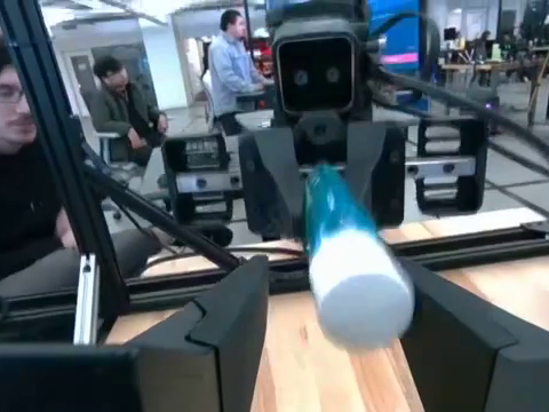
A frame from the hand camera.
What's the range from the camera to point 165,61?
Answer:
About 441.1 cm.
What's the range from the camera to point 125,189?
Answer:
About 51.5 cm.
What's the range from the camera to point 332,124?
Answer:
About 20.6 cm.
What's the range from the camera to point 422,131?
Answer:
About 20.9 cm.
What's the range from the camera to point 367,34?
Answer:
About 21.3 cm.
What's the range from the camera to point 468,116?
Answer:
About 19.7 cm.
